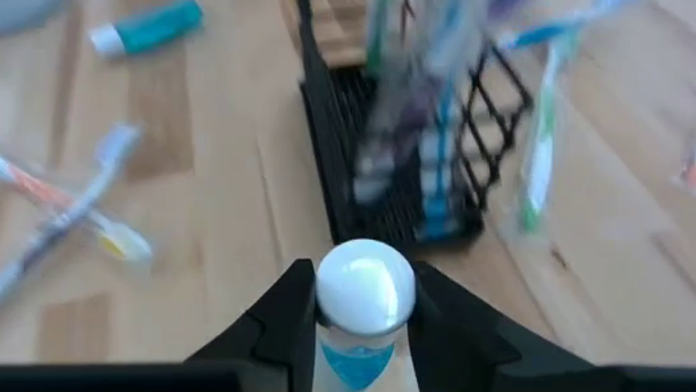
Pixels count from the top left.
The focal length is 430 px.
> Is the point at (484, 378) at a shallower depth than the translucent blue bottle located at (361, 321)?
Yes
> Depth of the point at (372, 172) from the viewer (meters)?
0.180 m
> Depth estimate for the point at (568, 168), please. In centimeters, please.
27.4 cm
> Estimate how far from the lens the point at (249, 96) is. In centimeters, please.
31.5 cm
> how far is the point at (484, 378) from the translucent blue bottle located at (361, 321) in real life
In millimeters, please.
32 mm
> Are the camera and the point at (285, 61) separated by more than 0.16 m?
Yes
